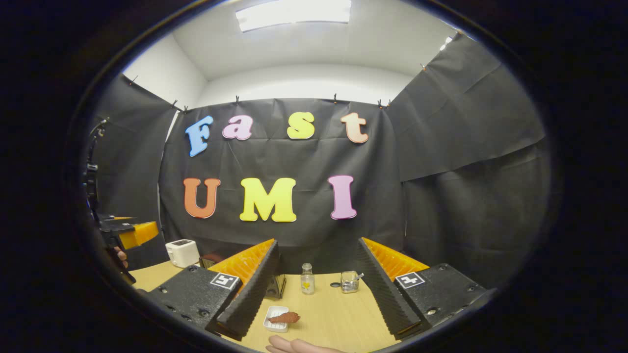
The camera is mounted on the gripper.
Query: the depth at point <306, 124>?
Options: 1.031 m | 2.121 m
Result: 1.031 m
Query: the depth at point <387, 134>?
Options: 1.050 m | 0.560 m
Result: 1.050 m
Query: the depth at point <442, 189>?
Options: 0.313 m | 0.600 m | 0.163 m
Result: 0.600 m
